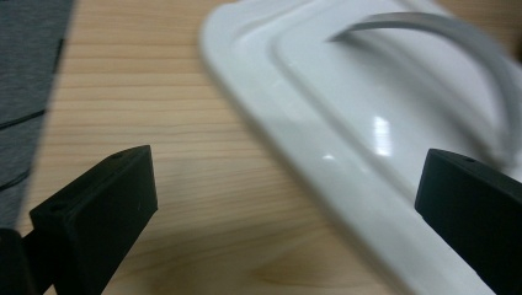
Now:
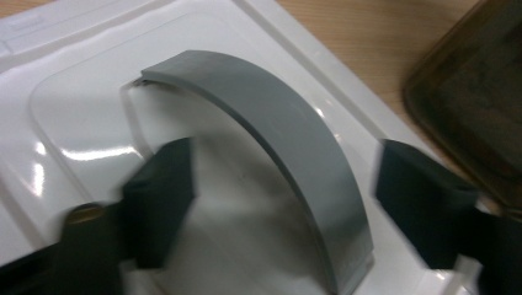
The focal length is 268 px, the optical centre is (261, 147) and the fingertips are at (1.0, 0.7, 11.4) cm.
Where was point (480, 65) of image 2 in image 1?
out of view
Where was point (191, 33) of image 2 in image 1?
[357, 7]
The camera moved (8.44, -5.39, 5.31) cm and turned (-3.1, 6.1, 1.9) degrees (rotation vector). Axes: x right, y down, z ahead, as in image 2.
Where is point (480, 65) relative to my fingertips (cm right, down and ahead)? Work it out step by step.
Same point in image 1: out of view, so can't triangulate
Depth by eye ≈ 12.4 cm
Right of the camera ≈ 10.3 cm
Down from the camera ≈ -3.8 cm
Offset = (right, down, depth) - fingertips = (10.3, -3.8, 12.4) - (1.0, 0.7, 11.4) = (9.3, -4.5, 1.0) cm
Between the fingers? no
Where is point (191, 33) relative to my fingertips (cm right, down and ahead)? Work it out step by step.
Same point in image 1: (357, 7)
Lens distortion: small
Corrected for the turn = (357, 7) rotated by (3.1, -6.1, -1.9) degrees = (323, -10)
Disparity in x = 323 - 191 = 132 px
Pixels from centre = 323 - 261 = 62 px
Depth = (focal length · move right - pixels from centre · move ahead) / disparity = (268 · 8.44 - 62 · 5.31) / 132 = (2261.92 - 329.22) / 132 = 1932.7 / 132 = 14.6 cm
Right of the camera = (x - centre x) · depth / focal length = (191 - 261) · 14.6 / 268 = -3.8 cm
Down from the camera = (y - centre y) · depth / focal length = (33 - 147) · 14.6 / 268 = -6.2 cm
Offset = (right, down, depth) - fingertips = (-3.8, -6.2, 14.6) - (1.0, 0.7, 11.4) = (-4.8, -6.9, 3.2) cm
Between the fingers? no
